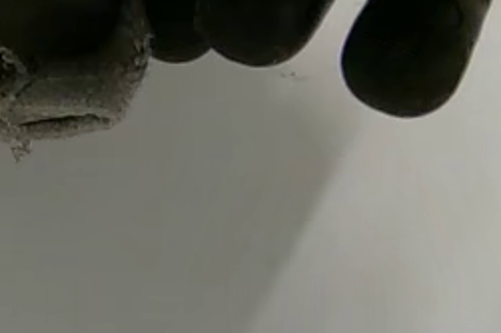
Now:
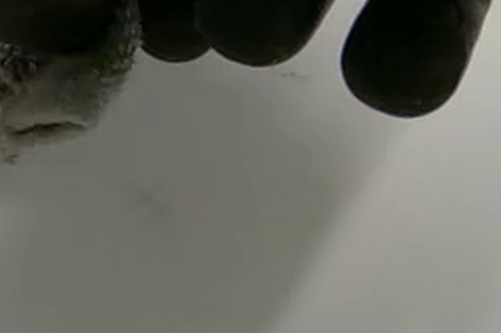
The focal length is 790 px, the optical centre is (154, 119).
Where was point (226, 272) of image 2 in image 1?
out of view
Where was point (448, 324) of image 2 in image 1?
out of view
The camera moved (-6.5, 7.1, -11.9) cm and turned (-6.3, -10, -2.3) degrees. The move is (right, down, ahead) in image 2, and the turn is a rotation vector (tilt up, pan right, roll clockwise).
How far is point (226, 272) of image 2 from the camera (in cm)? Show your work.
Match in image 1: out of view, so can't triangulate
Depth ≈ 20.7 cm
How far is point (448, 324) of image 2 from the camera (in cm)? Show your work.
Match in image 1: out of view, so can't triangulate
Depth ≈ 22.0 cm
